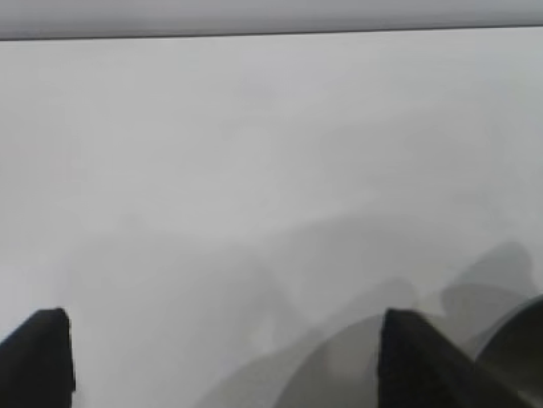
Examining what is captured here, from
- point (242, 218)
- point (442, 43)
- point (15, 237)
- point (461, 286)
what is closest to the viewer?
point (15, 237)

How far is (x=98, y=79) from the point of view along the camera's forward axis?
11.85 inches

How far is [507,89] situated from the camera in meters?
0.481

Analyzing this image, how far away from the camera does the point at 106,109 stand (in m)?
0.297

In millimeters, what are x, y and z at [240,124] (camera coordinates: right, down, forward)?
(-15, -41, 337)

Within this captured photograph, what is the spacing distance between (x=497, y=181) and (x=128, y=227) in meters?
0.255

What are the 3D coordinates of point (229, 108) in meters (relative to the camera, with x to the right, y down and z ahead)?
(-0.021, -0.049, 0.336)

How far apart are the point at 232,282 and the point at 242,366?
0.037 meters

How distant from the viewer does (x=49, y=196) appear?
267 millimetres

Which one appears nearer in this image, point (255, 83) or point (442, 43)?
point (255, 83)

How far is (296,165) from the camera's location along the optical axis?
1.136 ft

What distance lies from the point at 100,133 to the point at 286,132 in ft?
0.340

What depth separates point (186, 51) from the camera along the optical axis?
336 mm

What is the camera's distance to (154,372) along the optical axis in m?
0.263

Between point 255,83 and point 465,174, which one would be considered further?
point 465,174

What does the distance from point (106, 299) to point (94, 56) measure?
4.57 inches

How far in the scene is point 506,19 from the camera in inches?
20.04

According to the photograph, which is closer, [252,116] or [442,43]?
[252,116]

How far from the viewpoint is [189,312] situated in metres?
0.282

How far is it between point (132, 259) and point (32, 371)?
0.604 feet

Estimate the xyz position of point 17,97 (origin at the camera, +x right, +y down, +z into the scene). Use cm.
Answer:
(-10.7, -4.5, 27.5)

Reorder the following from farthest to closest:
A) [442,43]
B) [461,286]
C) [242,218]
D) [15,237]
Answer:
[442,43], [461,286], [242,218], [15,237]

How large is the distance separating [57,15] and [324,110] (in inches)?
5.95
